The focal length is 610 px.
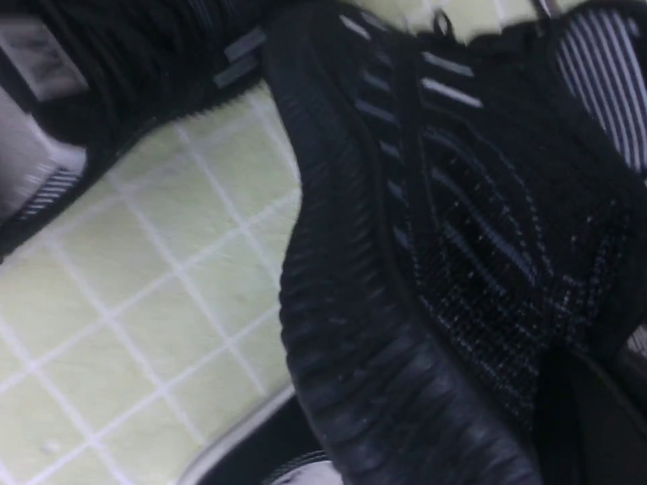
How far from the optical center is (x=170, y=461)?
0.324 metres

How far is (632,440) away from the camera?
79mm

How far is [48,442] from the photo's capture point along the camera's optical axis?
0.999 ft

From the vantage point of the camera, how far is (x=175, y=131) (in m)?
0.318

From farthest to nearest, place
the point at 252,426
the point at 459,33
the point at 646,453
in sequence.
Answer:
the point at 459,33 > the point at 252,426 > the point at 646,453

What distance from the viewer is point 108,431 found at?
314 millimetres

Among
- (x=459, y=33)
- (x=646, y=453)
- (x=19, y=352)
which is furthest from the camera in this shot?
(x=459, y=33)

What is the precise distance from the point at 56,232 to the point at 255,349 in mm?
117

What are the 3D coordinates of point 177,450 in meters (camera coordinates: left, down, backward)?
(0.077, 0.110, -0.325)

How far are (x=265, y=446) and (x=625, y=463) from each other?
26.2cm

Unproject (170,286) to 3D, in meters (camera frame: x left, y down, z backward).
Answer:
(0.079, 0.023, -0.321)

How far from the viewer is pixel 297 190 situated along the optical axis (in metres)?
0.341

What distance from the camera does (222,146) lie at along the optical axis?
0.326m

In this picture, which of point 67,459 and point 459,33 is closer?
point 67,459

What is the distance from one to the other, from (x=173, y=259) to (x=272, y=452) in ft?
0.369

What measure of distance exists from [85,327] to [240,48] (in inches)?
6.11

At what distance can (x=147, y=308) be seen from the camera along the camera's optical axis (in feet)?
1.042

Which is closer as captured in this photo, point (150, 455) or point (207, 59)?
point (207, 59)

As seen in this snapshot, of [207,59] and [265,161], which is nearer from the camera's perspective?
[207,59]

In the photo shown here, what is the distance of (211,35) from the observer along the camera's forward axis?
0.260 meters

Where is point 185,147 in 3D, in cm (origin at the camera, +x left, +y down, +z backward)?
(7.1, -4.9, -32.0)

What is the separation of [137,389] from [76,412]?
3.0 cm

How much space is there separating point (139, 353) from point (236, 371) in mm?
52
